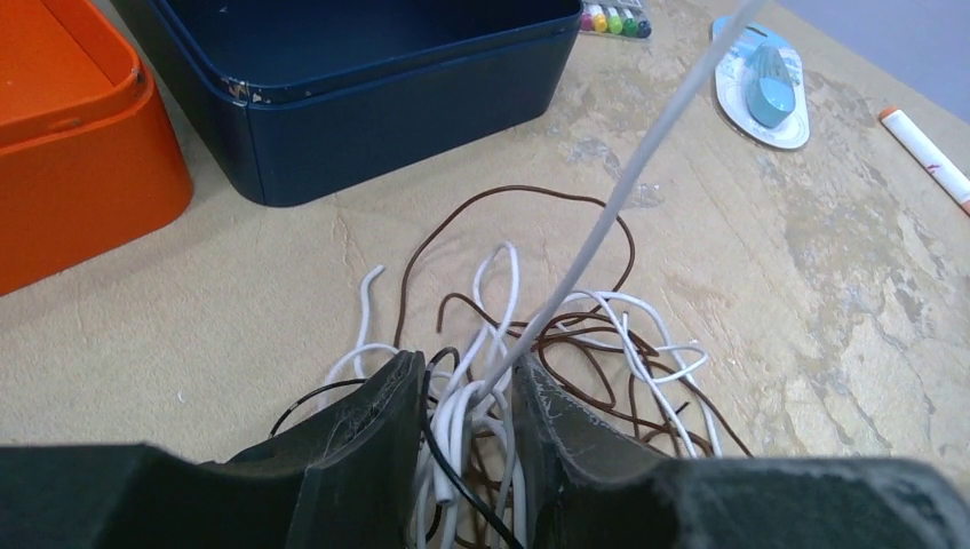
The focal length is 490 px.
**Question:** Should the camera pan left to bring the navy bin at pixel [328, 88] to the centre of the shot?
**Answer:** yes

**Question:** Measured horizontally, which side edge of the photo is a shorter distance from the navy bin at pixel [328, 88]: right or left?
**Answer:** left

